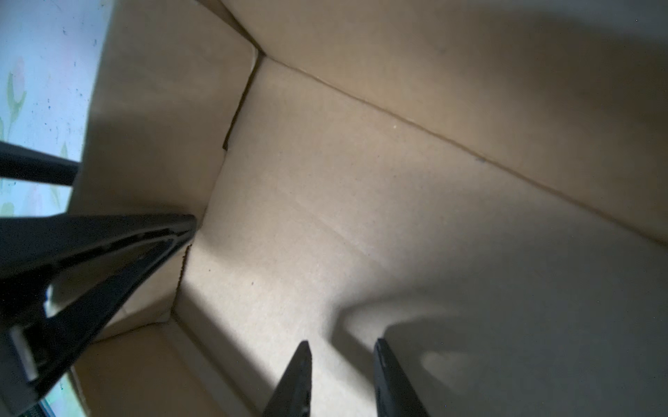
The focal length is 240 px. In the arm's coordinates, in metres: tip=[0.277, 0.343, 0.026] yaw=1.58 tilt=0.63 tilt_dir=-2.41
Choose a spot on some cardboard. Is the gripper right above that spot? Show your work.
Cardboard: at (537, 81)
Going straight down, the gripper lands at: (345, 342)
Offset right in the image ≈ 0.058 m
Offset up in the image ≈ 0.077 m
Image right, in the arm's axes = (cos(yaw), sin(yaw)) = (cos(1.58), sin(1.58)) = (-0.009, 1.000)
Image up, in the arm's axes = (-sin(yaw), cos(yaw)) = (-1.000, -0.009)
Move = offset right × image right + offset up × image up = 0.058 × (-0.009, 1.000) + 0.077 × (-1.000, -0.009) = (-0.078, 0.057) m
Goal = tip + move = (0.277, 0.343) + (-0.078, 0.057) = (0.199, 0.400) m
Distance to move = √((-0.078)² + 0.057²) = 0.097 m
Lined up (within 0.02 m)? 0.097 ≥ 0.02, so no
